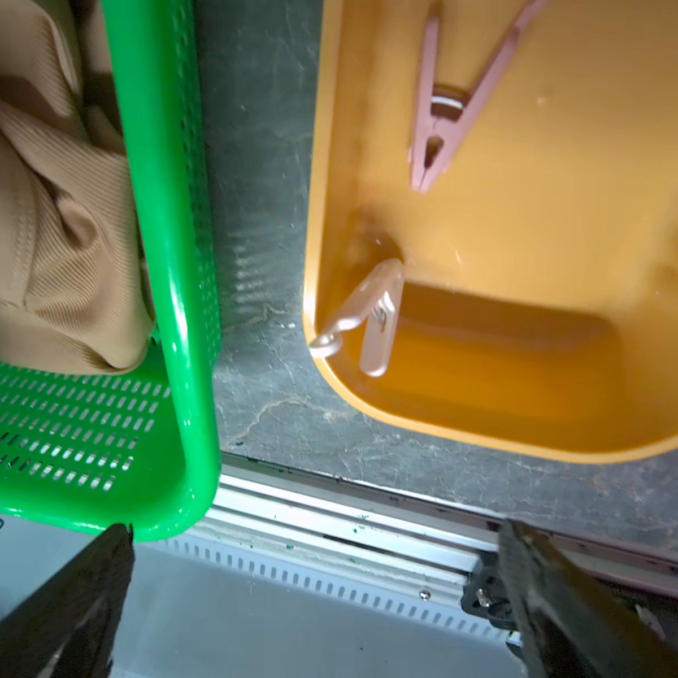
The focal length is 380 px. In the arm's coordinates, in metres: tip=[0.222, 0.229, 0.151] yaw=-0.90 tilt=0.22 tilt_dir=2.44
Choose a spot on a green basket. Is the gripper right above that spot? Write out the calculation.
Green basket: pixel (82, 453)
Spot straight below the gripper: (355, 357)
Offset right in the image ~ -0.153 m
Offset up in the image ~ -0.074 m
Image right, in the arm's axes = (cos(yaw), sin(yaw)) = (cos(-0.90), sin(-0.90)) = (0.622, -0.783)
Image up, in the arm's axes = (-sin(yaw), cos(yaw)) = (0.783, 0.622)
Move = offset right * image right + offset up * image up = -0.153 * (0.622, -0.783) + (-0.074) * (0.783, 0.622) = (-0.153, 0.074) m
Goal = tip + move = (0.222, 0.229) + (-0.153, 0.074) = (0.069, 0.303) m
Distance to move = sqrt((-0.153)**2 + 0.074**2) = 0.170 m
Lined up (within 0.02 m)? 0.170 >= 0.02, so no
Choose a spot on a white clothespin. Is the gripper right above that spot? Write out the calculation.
White clothespin: pixel (372, 304)
Spot straight below the gripper: (355, 357)
Offset right in the image ~ 0.005 m
Offset up in the image ~ 0.020 m
Image right, in the arm's axes = (cos(yaw), sin(yaw)) = (cos(-0.90), sin(-0.90)) = (0.622, -0.783)
Image up, in the arm's axes = (-sin(yaw), cos(yaw)) = (0.783, 0.622)
Move = offset right * image right + offset up * image up = 0.005 * (0.622, -0.783) + 0.020 * (0.783, 0.622) = (0.019, 0.009) m
Goal = tip + move = (0.222, 0.229) + (0.019, 0.009) = (0.241, 0.238) m
Distance to move = sqrt(0.019**2 + 0.009**2) = 0.021 m
Lined up (within 0.02 m)? 0.021 >= 0.02, so no
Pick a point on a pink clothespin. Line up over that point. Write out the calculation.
Pink clothespin: pixel (448, 116)
Spot straight below the gripper: (355, 357)
Offset right in the image ~ 0.028 m
Offset up in the image ~ 0.087 m
Image right, in the arm's axes = (cos(yaw), sin(yaw)) = (cos(-0.90), sin(-0.90)) = (0.622, -0.783)
Image up, in the arm's axes = (-sin(yaw), cos(yaw)) = (0.783, 0.622)
Move = offset right * image right + offset up * image up = 0.028 * (0.622, -0.783) + 0.087 * (0.783, 0.622) = (0.086, 0.032) m
Goal = tip + move = (0.222, 0.229) + (0.086, 0.032) = (0.308, 0.261) m
Distance to move = sqrt(0.086**2 + 0.032**2) = 0.092 m
Lined up already (within 0.02 m)? 0.092 >= 0.02, so no
